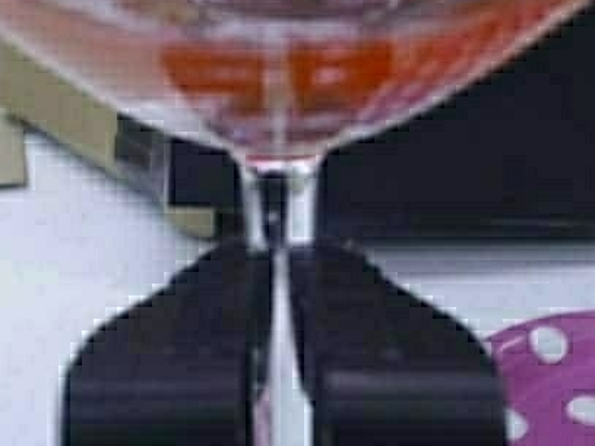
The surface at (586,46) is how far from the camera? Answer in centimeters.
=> About 47.0 cm
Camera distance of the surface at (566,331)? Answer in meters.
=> About 0.405 m
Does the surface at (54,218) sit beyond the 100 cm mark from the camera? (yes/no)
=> No
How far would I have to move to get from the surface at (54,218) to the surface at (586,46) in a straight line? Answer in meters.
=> About 0.288 m
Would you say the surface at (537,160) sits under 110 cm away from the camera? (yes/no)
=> Yes
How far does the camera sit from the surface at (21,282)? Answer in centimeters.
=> About 45.5 cm
